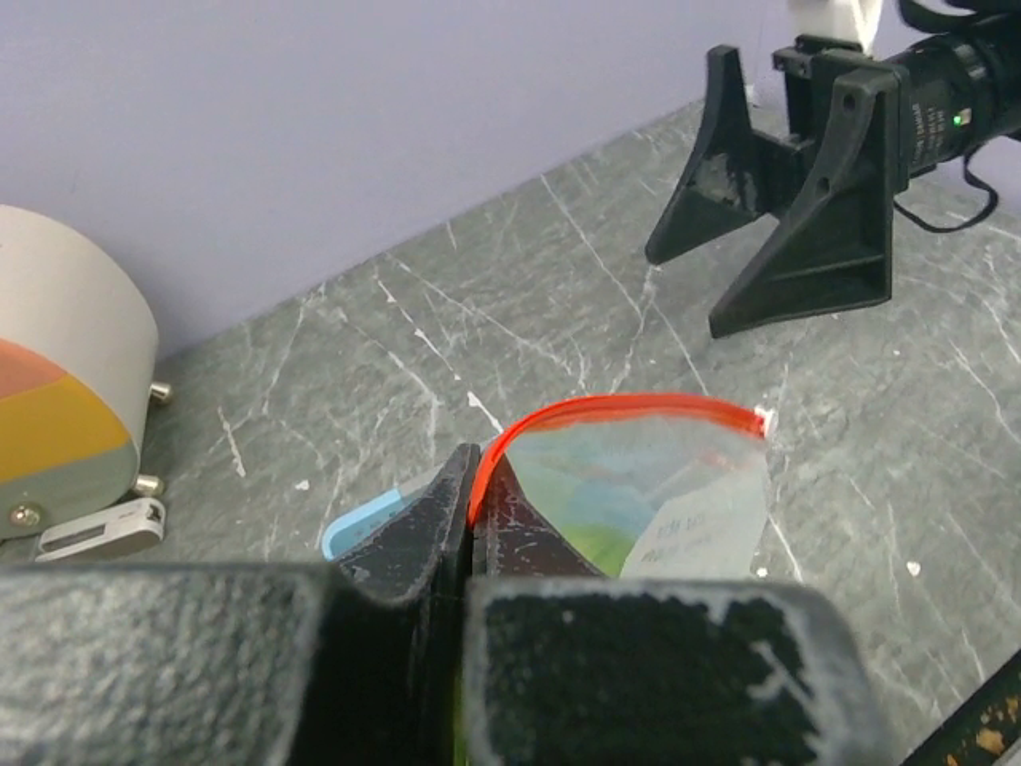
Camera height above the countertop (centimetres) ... 47
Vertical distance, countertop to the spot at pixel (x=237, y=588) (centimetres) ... 44
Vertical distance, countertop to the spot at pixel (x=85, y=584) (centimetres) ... 44
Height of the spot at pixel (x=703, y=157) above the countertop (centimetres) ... 26
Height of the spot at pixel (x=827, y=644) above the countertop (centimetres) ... 43
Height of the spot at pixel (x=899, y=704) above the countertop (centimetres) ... 0
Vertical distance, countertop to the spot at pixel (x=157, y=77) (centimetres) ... 27
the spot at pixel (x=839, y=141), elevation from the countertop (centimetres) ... 32
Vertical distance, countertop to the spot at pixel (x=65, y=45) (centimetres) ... 31
